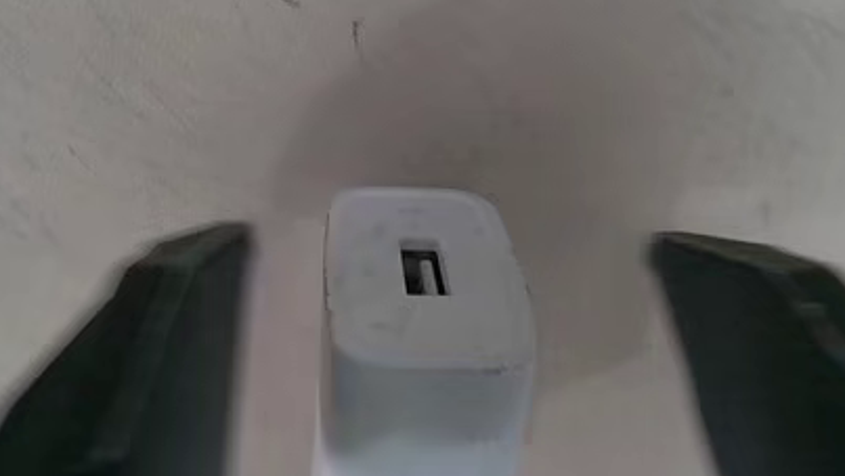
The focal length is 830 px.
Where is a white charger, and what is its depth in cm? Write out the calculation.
Position in the image: (420, 365)
Edges: (320, 413), (527, 424)
Apparent span = √((527 - 320)² + (424 - 413)²) = 207 px
True span ≈ 2.2 cm
Distance = focal length × true span / apparent span = 830 × 2.2 / 207 = 8.8 cm
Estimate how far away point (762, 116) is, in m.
0.111
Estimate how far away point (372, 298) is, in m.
0.092
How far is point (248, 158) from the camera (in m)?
0.115
